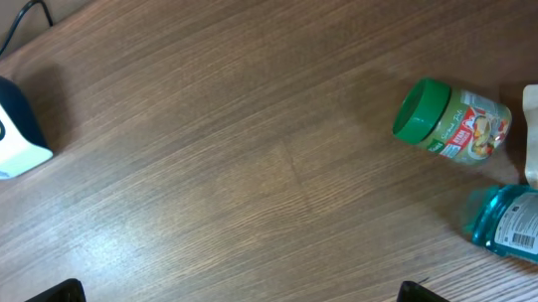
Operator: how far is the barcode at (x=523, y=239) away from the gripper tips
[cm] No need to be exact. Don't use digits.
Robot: thirty-two centimetres
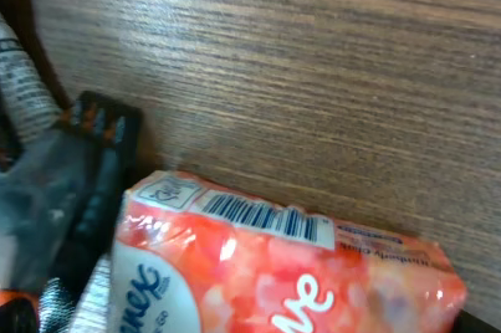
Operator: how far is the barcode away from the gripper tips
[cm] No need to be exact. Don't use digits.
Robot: three centimetres
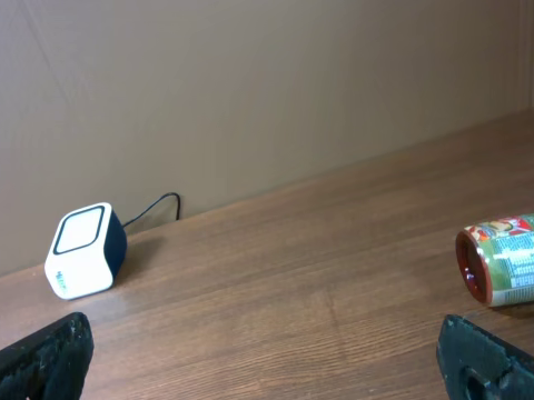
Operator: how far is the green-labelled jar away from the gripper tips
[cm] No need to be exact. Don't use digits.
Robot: twenty-six centimetres
